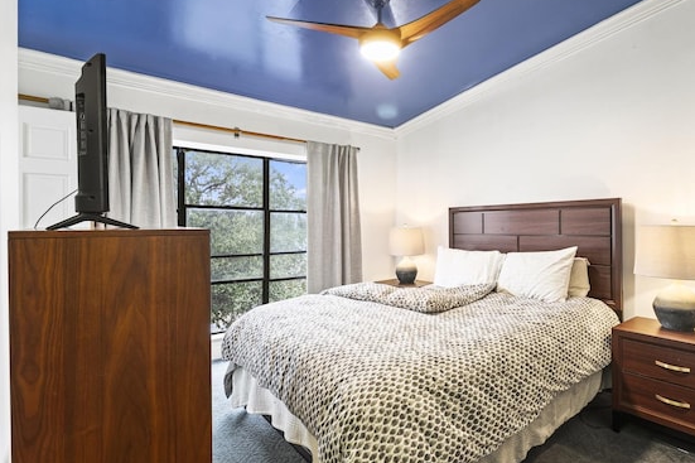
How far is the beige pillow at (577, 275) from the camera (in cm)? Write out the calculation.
Edges: (579, 257), (578, 297)
Actual size: about 30.9 cm
Apparent size = sqrt((579 - 578)^2 + (297 - 257)^2) = 40 px
Focal length: about 370 px
Distance from the camera = focal length * actual size / apparent size = 370 * 30.9 / 40 = 285.8 cm
